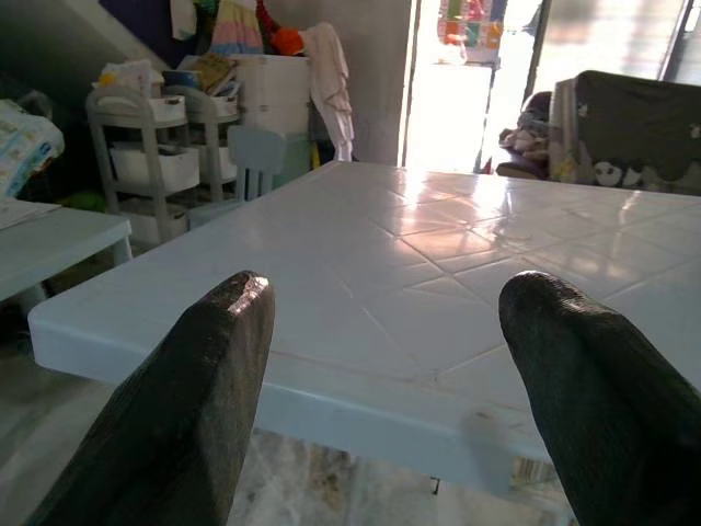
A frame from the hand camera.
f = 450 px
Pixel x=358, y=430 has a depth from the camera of 0.266 m.
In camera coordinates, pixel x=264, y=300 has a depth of 0.097 m.
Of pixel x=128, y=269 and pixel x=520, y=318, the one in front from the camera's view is pixel x=520, y=318.
